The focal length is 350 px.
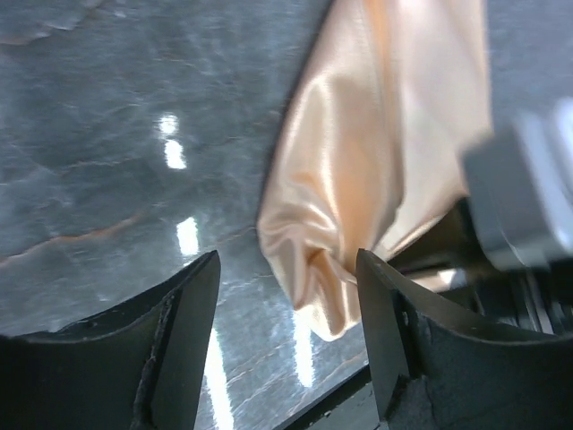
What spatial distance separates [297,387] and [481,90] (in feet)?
0.932

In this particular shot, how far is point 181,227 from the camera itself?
170 millimetres

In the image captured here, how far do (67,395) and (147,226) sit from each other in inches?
4.46

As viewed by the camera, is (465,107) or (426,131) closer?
(426,131)

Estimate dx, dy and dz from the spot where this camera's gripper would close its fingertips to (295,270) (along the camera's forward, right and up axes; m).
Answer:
(0.055, 0.004, -0.013)

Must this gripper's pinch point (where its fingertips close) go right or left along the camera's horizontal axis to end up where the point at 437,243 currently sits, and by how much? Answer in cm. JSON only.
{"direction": "right", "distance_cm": 7.7}

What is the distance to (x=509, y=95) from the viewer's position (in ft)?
1.095

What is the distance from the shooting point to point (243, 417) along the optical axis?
233mm

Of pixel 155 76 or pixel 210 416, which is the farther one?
pixel 210 416

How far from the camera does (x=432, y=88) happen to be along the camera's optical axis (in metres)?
0.258

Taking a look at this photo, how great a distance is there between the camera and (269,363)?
9.18 inches

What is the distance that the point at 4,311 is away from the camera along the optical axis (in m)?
0.136

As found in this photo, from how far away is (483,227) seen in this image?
0.108 m

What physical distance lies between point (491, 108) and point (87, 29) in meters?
0.325

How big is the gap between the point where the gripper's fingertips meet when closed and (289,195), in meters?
0.059

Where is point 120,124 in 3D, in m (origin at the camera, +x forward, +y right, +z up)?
(0.142, -0.070, 0.037)

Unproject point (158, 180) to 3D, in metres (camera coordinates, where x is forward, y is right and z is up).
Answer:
(0.158, -0.060, 0.016)

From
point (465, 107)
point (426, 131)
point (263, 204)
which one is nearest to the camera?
point (263, 204)

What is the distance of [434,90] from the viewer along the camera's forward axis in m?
0.259

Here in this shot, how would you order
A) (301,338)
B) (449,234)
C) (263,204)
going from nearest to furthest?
1. (449,234)
2. (263,204)
3. (301,338)

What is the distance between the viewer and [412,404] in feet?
0.276

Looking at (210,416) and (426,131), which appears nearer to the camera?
(210,416)

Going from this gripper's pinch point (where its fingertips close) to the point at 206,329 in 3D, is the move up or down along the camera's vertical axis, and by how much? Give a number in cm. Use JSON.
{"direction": "down", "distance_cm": 2.2}

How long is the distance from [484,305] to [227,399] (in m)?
0.162

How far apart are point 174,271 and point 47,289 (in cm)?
5.2

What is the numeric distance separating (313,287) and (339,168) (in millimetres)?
75

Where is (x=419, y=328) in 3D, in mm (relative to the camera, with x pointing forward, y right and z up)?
(79, 29, -25)
